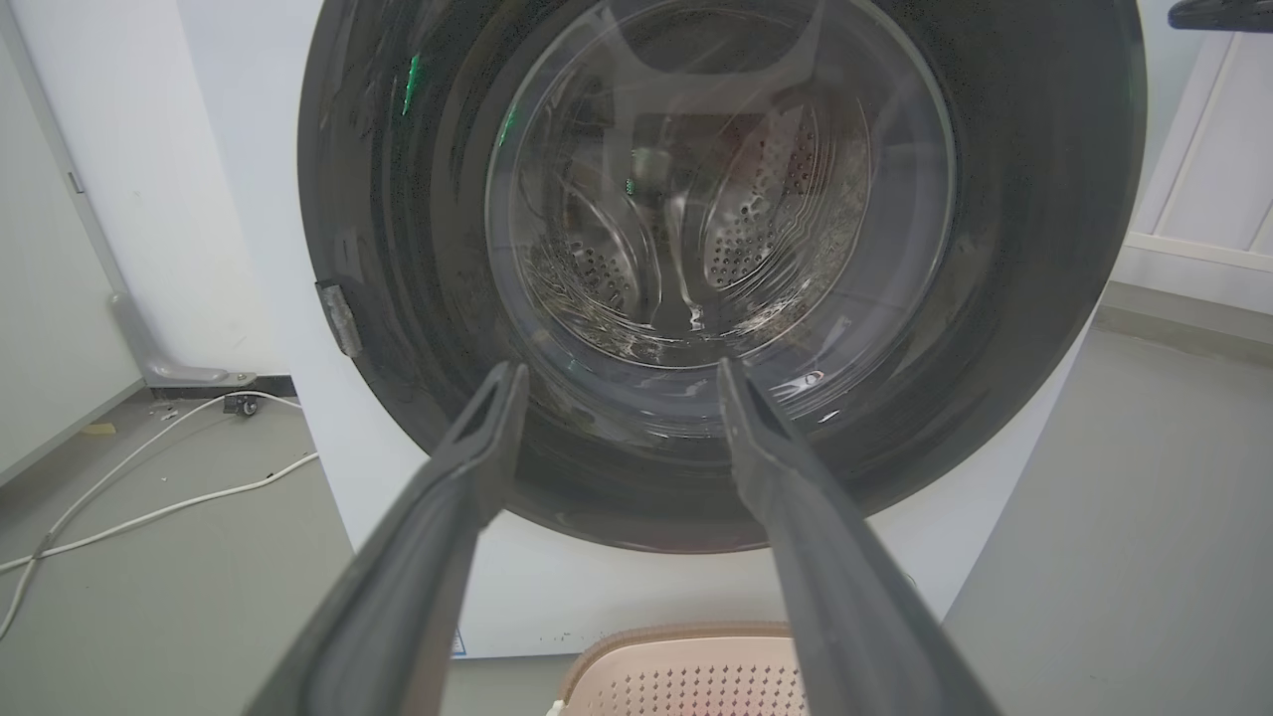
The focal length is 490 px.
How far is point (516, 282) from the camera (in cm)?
34.4
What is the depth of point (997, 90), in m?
0.27
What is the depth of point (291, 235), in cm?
30.4
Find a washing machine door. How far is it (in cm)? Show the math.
Position in the image: (1034, 249)
Edges: (315, 276), (1108, 276)
Size in the image = 1108 - 315 = 793 px
True size: about 49.8 cm
Distance from the camera = focal length * true size / size in the image = 490 * 49.8 / 793 = 30.8 cm
